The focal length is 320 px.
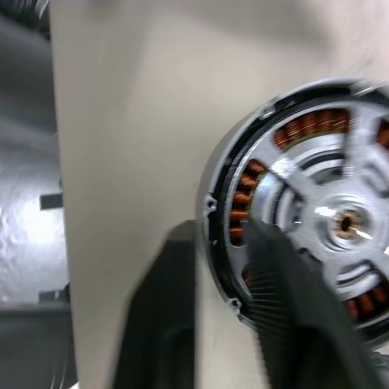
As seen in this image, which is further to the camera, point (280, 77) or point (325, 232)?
point (280, 77)

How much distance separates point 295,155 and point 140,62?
77 mm

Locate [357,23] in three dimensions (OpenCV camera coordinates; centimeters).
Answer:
(7.7, -8.1, 15.2)

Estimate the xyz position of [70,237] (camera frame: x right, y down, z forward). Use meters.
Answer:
(-0.050, 0.017, 0.126)

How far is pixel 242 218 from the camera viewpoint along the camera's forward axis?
0.348ft

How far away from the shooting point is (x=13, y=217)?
69.4 cm

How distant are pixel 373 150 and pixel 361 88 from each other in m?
0.020

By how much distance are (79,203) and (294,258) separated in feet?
0.289

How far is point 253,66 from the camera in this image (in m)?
0.141

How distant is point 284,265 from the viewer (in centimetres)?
7.2

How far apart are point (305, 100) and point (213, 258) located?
6.1cm

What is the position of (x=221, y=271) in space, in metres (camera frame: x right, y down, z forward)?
(0.009, 0.026, 0.109)

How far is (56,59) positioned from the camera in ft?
0.431

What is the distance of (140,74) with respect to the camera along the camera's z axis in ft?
0.441

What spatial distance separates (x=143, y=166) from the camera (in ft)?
0.428

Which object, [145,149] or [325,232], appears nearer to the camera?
[325,232]

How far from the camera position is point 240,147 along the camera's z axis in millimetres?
109

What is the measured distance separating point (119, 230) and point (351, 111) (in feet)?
0.306

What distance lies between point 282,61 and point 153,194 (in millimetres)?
83

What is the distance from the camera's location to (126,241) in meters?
0.126

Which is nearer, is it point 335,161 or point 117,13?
point 335,161
